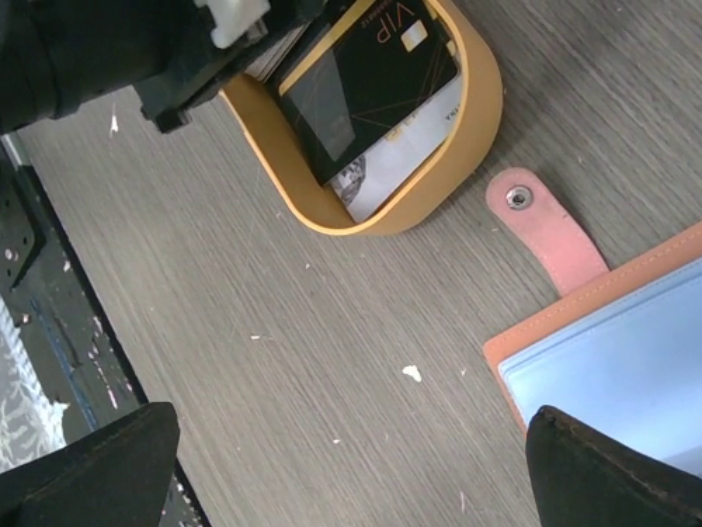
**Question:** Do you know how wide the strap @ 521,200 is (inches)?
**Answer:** 0.8 in

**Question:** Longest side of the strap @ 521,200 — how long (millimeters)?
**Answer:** 56 mm

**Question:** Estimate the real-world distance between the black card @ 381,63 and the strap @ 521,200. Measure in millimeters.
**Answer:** 93 mm

